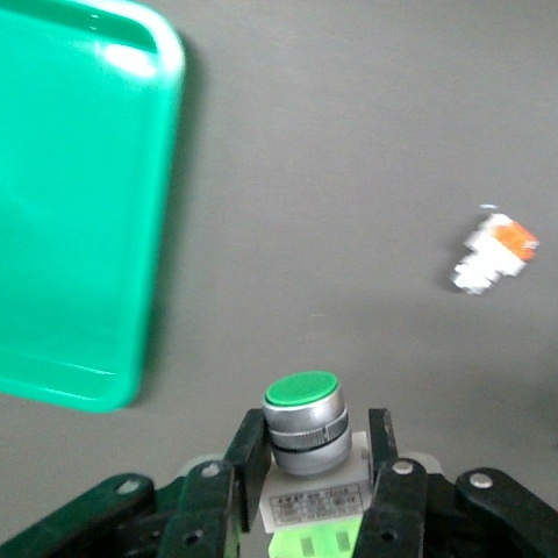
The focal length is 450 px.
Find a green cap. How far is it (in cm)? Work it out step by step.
Location: (303, 388)
Endpoints: (265, 395), (337, 381)
Size in pixels = √((337 - 265)² + (395 - 381)²) = 73 px
Real size ≈ 2.4 cm
Distance from the camera = focal length × real size / size in pixels = 450 × 2.4 / 73 = 14.8 cm
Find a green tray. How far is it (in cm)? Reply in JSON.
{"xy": [77, 84], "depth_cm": 35.5}
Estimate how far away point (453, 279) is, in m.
0.386
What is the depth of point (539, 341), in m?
0.397
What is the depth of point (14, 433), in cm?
43.1
